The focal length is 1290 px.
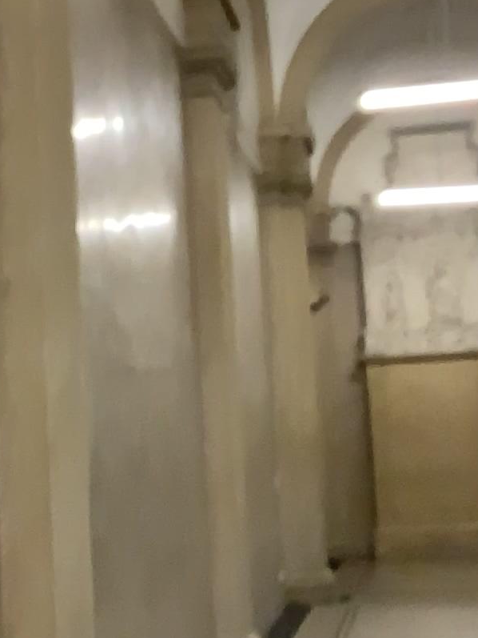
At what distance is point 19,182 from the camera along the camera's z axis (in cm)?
441

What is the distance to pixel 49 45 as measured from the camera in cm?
458

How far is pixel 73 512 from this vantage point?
4.59m

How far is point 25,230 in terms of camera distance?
4.42 metres

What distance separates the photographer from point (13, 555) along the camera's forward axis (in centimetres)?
429
